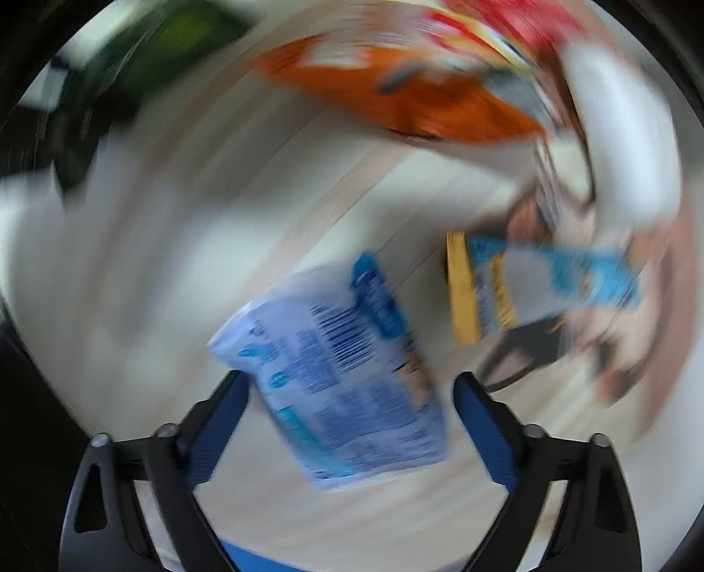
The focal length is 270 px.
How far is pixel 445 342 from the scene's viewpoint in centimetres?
15.2

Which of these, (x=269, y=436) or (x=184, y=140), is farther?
(x=269, y=436)

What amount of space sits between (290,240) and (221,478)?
220 mm

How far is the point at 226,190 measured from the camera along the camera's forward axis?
12.8 cm

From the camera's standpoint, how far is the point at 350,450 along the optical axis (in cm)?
13.7

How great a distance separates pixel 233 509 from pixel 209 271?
0.845 feet

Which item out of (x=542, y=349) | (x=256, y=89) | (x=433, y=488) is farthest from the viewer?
(x=433, y=488)

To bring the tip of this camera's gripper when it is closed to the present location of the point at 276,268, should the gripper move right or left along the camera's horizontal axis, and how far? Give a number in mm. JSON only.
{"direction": "left", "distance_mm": 40}

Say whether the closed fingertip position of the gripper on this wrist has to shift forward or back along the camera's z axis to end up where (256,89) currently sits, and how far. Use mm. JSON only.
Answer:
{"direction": "back", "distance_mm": 19}

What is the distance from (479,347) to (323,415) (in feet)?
0.336

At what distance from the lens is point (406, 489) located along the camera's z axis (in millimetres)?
186

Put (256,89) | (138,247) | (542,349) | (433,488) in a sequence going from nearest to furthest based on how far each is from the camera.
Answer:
(256,89) → (138,247) → (542,349) → (433,488)

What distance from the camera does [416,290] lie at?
0.143 metres

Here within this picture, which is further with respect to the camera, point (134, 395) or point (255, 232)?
point (134, 395)

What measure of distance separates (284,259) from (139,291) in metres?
0.110

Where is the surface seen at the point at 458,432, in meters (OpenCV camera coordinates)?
(0.079, 0.098, 0.167)

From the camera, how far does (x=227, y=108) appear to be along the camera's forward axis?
11.3 cm

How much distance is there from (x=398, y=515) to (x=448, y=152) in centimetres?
30.5

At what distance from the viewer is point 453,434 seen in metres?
0.167

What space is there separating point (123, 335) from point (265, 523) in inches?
9.58

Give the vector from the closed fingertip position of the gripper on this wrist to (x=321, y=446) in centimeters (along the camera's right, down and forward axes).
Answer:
(-1.7, 4.8, 0.7)

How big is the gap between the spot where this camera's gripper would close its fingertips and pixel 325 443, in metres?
0.048

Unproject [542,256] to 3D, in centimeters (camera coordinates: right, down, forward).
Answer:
(10.7, -2.3, 12.1)

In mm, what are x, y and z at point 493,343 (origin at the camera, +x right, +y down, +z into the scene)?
(92, 29, 153)

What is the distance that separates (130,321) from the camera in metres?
0.150

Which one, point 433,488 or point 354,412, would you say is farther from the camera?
point 433,488

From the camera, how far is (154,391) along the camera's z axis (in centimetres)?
16.7
